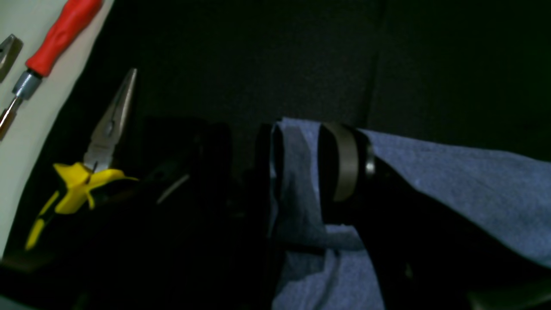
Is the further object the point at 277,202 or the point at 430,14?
the point at 430,14

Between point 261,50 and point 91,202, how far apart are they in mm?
149

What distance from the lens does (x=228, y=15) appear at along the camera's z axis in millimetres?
182

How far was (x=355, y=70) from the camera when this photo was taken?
0.17m

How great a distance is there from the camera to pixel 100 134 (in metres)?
0.15

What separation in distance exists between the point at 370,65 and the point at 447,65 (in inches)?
2.48

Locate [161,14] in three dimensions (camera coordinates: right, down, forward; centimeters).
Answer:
(-9.1, -11.0, 17.9)

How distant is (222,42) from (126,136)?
0.313 feet

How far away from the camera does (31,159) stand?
0.489 feet

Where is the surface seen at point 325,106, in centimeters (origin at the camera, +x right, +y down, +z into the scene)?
(3.3, -3.7, 16.9)

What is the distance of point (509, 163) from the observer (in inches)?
6.48

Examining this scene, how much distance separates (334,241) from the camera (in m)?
0.13

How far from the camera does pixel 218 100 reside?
0.545ft

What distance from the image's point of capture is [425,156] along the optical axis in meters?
0.16

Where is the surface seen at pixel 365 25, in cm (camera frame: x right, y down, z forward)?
(6.7, -10.4, 18.3)

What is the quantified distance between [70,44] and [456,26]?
0.988ft

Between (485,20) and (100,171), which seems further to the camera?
(485,20)

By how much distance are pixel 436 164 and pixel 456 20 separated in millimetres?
131

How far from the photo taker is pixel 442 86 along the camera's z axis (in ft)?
0.58

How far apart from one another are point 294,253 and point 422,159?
109 millimetres
